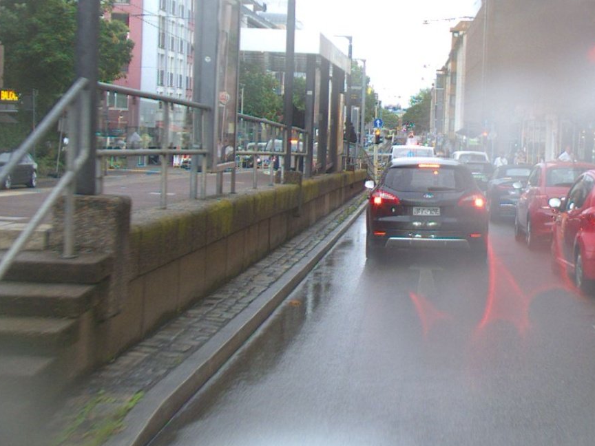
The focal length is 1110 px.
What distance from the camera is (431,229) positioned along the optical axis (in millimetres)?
15209

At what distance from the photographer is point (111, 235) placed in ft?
23.3

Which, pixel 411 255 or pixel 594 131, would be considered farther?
pixel 594 131

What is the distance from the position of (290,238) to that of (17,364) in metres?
11.7

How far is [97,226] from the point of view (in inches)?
280

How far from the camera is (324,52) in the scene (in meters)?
21.7

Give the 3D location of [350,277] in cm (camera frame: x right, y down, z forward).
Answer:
(68, 66, 1435)

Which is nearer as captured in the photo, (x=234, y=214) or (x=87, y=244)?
(x=87, y=244)

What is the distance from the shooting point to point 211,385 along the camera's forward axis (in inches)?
304

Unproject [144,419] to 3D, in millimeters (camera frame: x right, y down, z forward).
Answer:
(-821, 1017, 6303)

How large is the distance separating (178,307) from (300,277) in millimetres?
4138

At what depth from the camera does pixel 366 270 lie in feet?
50.0

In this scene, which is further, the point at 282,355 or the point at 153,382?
the point at 282,355

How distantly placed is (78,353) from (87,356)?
0.98 ft

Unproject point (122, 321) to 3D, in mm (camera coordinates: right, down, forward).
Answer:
(-1154, 623, 7694)

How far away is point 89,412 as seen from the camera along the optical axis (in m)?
6.31

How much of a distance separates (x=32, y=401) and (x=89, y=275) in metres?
1.13

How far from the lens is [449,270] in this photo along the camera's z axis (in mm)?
15420

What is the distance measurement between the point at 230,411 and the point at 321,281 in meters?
6.76

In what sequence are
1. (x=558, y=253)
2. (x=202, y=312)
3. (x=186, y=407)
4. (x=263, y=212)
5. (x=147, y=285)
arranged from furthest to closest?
(x=558, y=253) → (x=263, y=212) → (x=202, y=312) → (x=147, y=285) → (x=186, y=407)

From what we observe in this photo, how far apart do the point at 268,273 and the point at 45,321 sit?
6.89 metres

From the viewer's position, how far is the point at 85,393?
22.0ft

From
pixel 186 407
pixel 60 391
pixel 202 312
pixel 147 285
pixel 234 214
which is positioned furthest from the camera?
pixel 234 214
